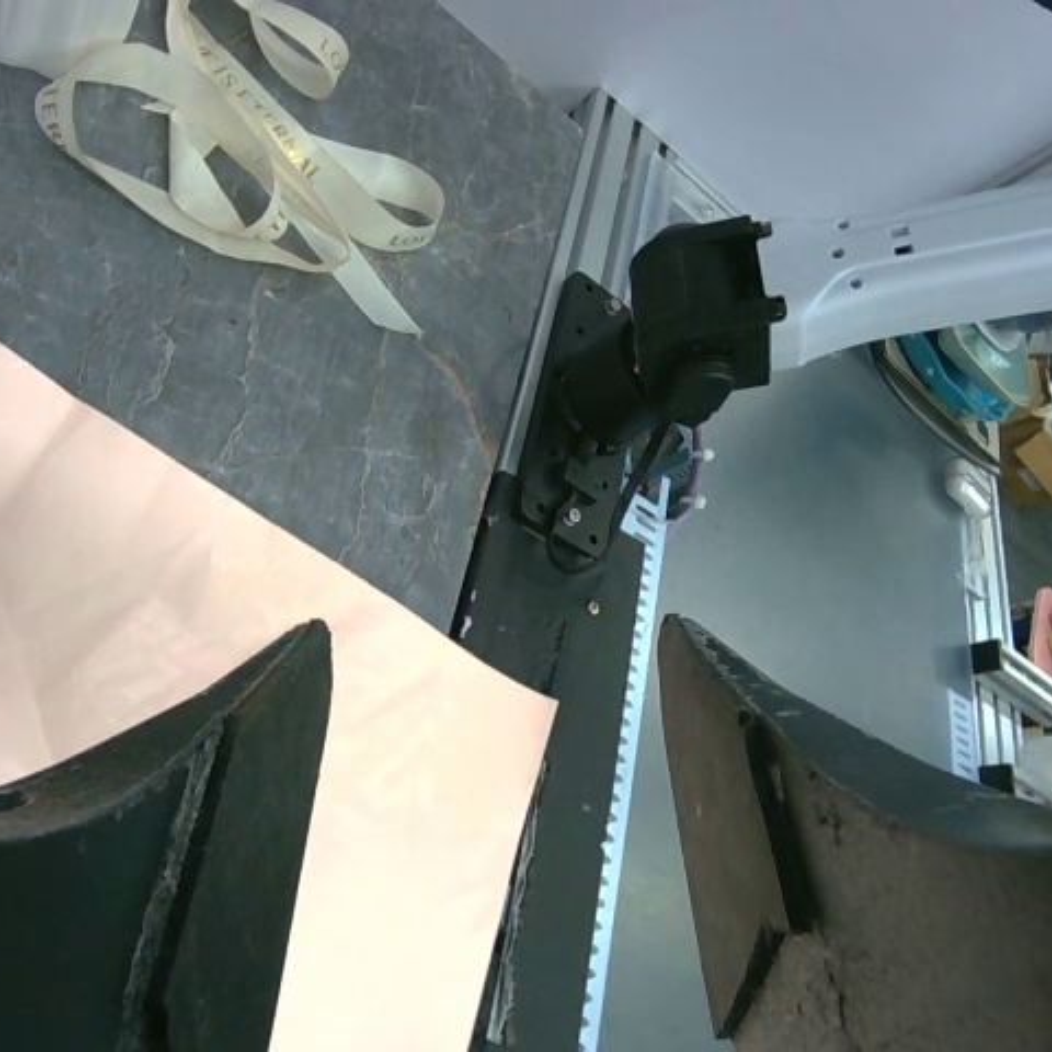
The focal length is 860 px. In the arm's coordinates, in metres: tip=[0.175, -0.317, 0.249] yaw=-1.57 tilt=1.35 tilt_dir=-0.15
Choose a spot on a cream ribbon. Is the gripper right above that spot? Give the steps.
Cream ribbon: at (332, 191)
Going straight down, the gripper lands at: (151, 789)
Offset right in the image ≈ 0.041 m
Offset up in the image ≈ 0.322 m
Image right, in the arm's axes = (cos(yaw), sin(yaw)) = (cos(-1.57), sin(-1.57)) = (0.001, -1.000)
Image up, in the arm's axes = (-sin(yaw), cos(yaw)) = (1.000, 0.001)
Move = offset right * image right + offset up * image up = 0.041 * (0.001, -1.000) + 0.322 * (1.000, 0.001) = (0.322, -0.041) m
Goal = tip + move = (0.175, -0.317) + (0.322, -0.041) = (0.497, -0.358) m
Length of the move = sqrt(0.322^2 + (-0.041)^2) = 0.325 m
Lined up (within 0.02 m)? 0.325 >= 0.02, so no
